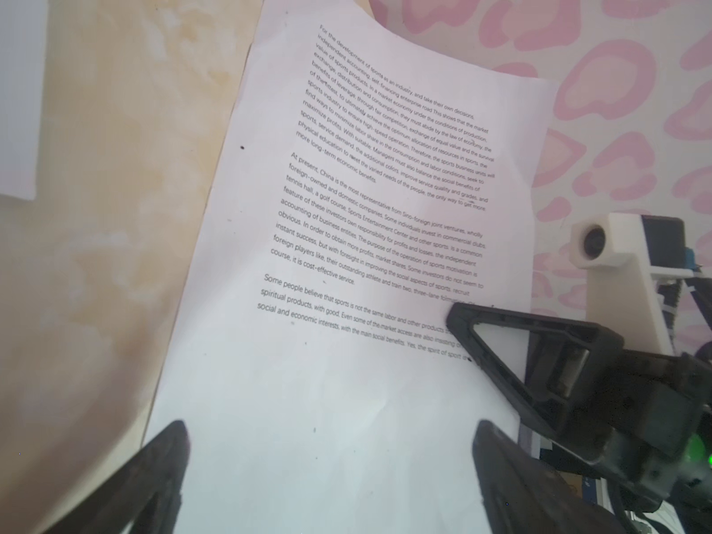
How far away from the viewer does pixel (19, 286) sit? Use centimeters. 7.4 centimeters or so.
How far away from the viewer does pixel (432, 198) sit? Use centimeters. 21.2 centimeters or so.
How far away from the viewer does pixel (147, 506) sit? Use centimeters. 7.3 centimeters or so.
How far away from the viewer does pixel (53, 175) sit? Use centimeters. 8.1 centimeters or so.
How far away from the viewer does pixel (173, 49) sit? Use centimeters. 11.3 centimeters or so.
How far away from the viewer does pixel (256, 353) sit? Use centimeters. 13.4 centimeters or so.
